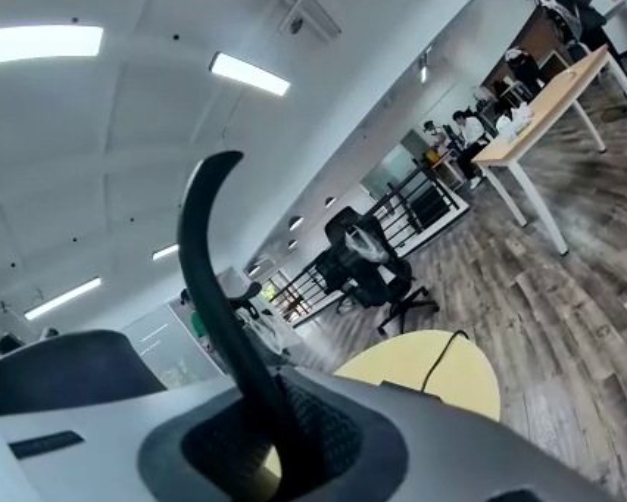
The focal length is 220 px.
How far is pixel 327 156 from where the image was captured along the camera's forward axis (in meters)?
3.695

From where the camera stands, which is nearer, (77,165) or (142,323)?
(77,165)

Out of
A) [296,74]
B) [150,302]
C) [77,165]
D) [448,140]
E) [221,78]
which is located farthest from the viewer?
[448,140]

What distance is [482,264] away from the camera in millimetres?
1845

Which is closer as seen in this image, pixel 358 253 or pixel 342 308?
pixel 358 253

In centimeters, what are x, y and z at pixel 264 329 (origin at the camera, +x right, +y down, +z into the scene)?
(-28.8, 47.0, 125.8)

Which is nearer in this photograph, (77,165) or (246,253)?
(77,165)

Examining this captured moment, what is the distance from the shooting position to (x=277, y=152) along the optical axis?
3.969 meters

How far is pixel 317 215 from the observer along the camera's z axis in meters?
6.391

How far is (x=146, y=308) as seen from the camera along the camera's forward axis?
11.779ft

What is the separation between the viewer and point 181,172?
3410mm

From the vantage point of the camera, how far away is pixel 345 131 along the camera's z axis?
3410 mm

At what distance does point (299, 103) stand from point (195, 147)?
6.325 ft

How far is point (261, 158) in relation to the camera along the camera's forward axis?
4.115 metres

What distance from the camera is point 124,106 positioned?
1740 millimetres

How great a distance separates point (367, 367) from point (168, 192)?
425.6 cm

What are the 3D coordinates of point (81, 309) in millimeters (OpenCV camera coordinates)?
(-4277, 1099, 2724)

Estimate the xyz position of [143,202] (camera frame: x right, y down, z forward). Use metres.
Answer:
(-2.928, -0.887, 3.147)

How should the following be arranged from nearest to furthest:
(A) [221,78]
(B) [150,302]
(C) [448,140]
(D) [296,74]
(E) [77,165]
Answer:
(E) [77,165]
(A) [221,78]
(D) [296,74]
(B) [150,302]
(C) [448,140]

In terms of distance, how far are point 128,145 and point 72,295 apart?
7.581ft

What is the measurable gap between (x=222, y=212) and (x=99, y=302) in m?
3.380

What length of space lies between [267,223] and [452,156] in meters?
4.315

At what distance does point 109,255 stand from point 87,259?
45.2cm
